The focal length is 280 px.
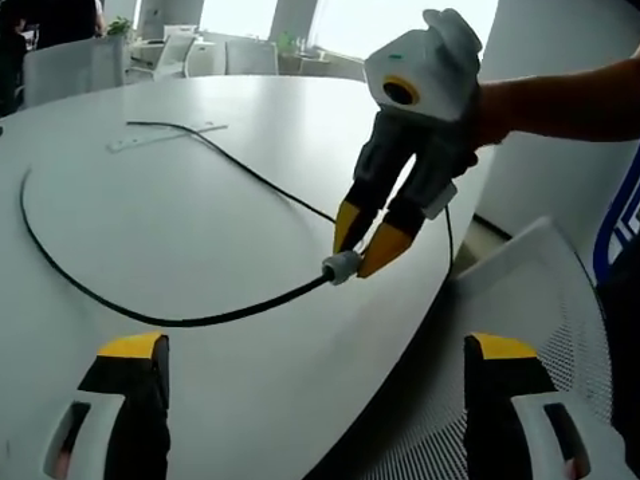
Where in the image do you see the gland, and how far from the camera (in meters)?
[342, 270], 0.206 meters

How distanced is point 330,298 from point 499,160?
2.34 metres

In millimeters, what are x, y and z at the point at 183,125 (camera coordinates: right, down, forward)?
(-331, -270, 586)

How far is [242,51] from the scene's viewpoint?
1638 mm

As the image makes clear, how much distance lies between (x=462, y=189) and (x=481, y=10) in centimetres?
224.1

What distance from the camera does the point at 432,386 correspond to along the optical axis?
249mm

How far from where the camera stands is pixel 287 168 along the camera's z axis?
0.53 metres

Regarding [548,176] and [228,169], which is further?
[548,176]

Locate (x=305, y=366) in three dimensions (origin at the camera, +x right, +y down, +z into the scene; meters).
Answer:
(-0.013, 0.117, 0.244)

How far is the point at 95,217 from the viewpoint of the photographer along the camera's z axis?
0.981 feet

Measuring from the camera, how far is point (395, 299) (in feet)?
1.10

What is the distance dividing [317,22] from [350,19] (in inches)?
16.87

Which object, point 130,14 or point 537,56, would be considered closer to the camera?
point 537,56

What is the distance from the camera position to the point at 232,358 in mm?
232

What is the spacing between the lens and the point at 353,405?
0.22 meters

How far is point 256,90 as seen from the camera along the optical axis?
993 millimetres

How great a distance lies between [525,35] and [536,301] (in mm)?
2379

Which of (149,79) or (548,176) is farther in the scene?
(149,79)
